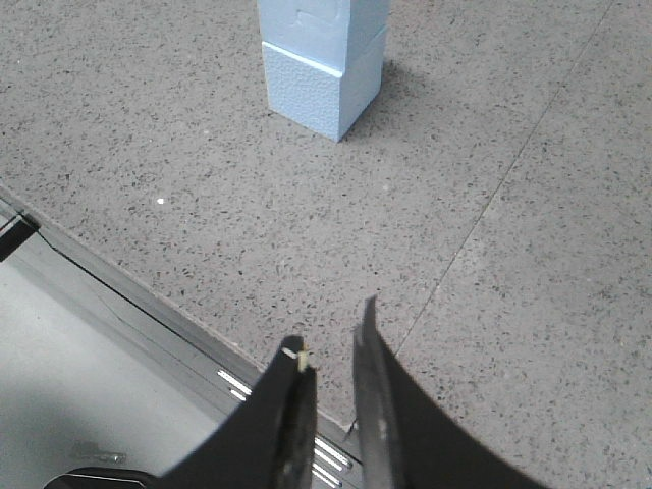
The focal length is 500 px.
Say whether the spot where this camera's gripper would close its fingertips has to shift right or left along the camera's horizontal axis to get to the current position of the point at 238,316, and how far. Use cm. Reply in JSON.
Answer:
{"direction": "left", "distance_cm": 5.1}

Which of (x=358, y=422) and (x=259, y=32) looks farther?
(x=259, y=32)

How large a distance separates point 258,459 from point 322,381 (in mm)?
208

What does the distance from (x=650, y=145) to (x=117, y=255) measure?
1.201ft

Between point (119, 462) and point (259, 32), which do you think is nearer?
point (259, 32)

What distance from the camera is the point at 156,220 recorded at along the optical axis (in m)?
0.32

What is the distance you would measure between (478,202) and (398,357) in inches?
4.69

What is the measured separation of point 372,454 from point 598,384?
233 millimetres

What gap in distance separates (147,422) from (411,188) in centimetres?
95.8

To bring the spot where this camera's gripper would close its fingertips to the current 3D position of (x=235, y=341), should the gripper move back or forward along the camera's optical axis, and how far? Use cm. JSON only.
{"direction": "forward", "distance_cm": 16.3}

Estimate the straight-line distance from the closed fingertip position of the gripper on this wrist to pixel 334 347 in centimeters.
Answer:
16.6

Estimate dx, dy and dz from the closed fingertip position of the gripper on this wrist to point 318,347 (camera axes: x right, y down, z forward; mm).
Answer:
(-6, 32, 162)

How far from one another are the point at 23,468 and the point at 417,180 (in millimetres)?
1089

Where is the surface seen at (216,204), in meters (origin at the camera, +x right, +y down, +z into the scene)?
(-0.069, -0.018, 0.326)

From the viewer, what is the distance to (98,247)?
0.31 meters

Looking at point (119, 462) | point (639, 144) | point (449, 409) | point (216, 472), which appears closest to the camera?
point (216, 472)

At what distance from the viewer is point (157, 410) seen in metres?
1.08

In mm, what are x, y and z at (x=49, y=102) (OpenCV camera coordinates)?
(-199, -95, 369)

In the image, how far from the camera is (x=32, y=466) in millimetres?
1027

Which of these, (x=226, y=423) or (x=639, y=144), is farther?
(x=639, y=144)

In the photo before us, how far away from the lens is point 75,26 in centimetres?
41.2

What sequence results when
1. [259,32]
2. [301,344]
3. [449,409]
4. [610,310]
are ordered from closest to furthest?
[301,344], [449,409], [610,310], [259,32]

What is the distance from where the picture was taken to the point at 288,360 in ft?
0.32

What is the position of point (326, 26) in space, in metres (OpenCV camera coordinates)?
(0.002, -0.116, 0.285)

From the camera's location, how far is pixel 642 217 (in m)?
0.32

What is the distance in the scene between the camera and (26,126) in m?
0.36

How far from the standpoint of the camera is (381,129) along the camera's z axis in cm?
36.1
